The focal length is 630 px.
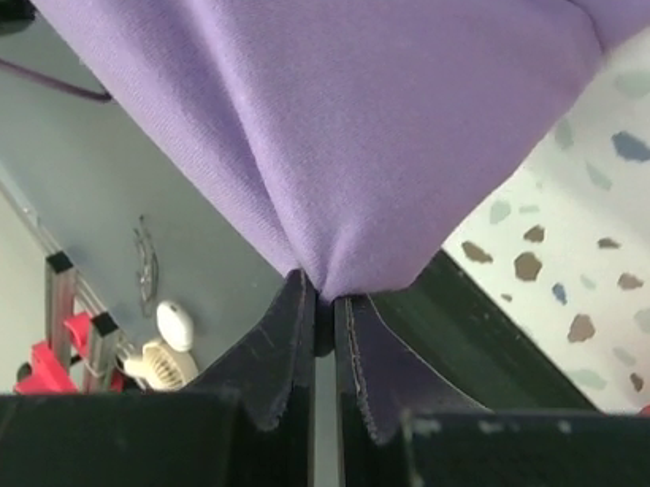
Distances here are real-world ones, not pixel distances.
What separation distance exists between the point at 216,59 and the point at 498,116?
0.076m

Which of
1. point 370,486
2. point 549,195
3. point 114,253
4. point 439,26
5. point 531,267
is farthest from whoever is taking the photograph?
point 114,253

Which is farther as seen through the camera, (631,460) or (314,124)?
(314,124)

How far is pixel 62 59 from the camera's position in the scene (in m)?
0.600

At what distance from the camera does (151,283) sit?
2.198ft

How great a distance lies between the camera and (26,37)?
2.089 ft

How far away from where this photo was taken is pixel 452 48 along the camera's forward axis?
15.8cm

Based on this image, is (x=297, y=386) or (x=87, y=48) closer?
(x=297, y=386)

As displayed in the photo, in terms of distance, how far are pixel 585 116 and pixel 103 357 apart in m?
0.745

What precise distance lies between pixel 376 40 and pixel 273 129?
0.116ft

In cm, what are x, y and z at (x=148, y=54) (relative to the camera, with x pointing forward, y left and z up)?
(14.1, 4.1, 4.3)

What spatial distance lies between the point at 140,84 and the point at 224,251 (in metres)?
0.396

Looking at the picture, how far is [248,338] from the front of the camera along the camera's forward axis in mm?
98

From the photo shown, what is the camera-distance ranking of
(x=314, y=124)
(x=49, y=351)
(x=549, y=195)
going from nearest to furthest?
(x=314, y=124), (x=549, y=195), (x=49, y=351)

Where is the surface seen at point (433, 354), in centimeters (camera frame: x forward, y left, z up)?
(40.1, -6.9, -7.0)

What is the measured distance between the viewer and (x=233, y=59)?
137mm

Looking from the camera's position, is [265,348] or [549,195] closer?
[265,348]

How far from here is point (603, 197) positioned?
0.913ft

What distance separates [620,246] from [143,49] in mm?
232

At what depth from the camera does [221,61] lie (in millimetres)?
139

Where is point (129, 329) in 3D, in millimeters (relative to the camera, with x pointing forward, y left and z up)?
(788, 244, -106)

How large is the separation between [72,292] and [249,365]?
872mm

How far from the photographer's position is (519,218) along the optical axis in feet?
1.034
